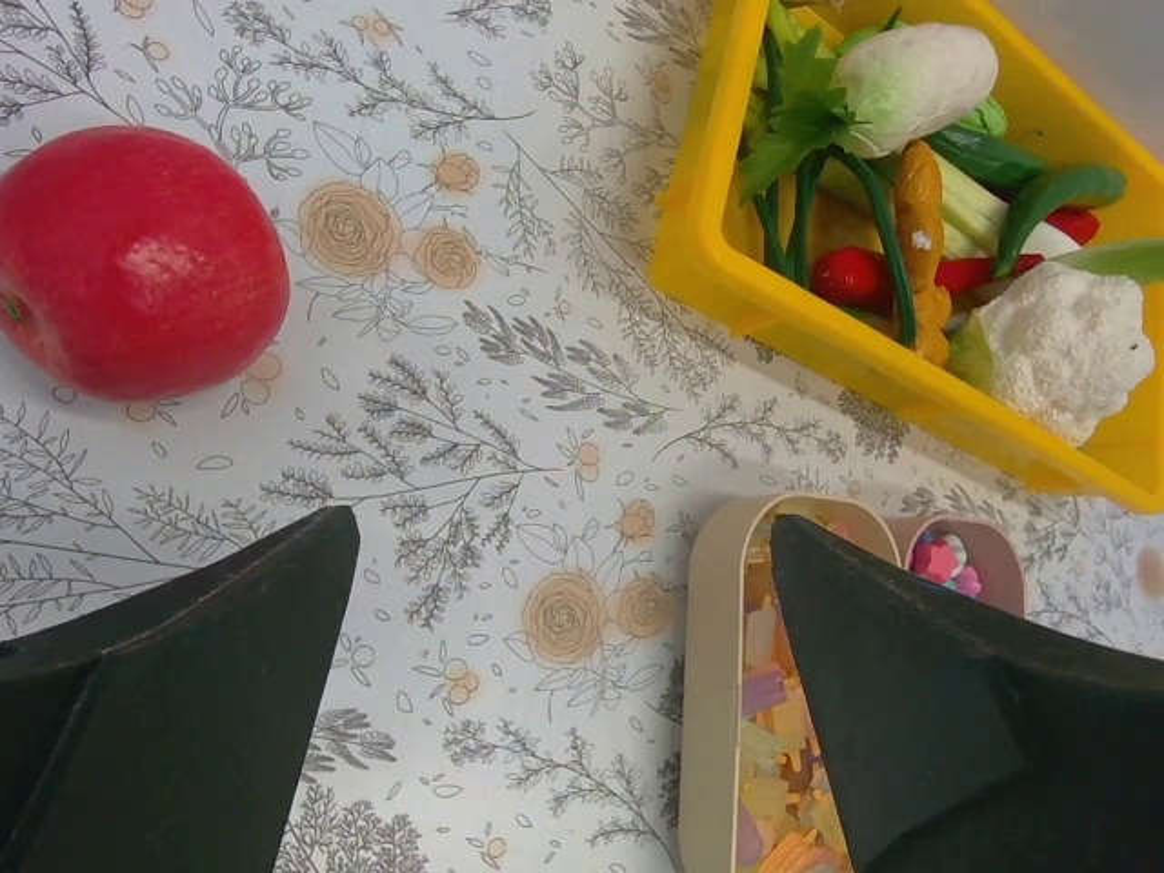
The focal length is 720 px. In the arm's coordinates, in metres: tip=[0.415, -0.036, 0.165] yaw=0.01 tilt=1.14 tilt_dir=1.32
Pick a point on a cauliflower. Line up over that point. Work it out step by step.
Cauliflower: pixel (1068, 344)
Spot straight below the gripper: (383, 553)
Error right in the picture ≈ 0.335 m
Error up in the picture ≈ 0.114 m
Picture right, in the arm's axes = (cos(yaw), sin(yaw)) = (cos(0.01), sin(0.01)) = (1.000, 0.010)
Picture up, in the arm's axes = (-sin(yaw), cos(yaw)) = (-0.010, 1.000)
Move = error right × picture right + error up × picture up = 0.335 × (1.000, 0.010) + 0.114 × (-0.010, 1.000) = (0.334, 0.117) m
Target = tip + move = (0.415, -0.036) + (0.334, 0.117) = (0.749, 0.081) m
Distance to move = √(0.334² + 0.117²) = 0.354 m
Lined up before moving (within 0.02 m)? 0.354 ≥ 0.02, so no
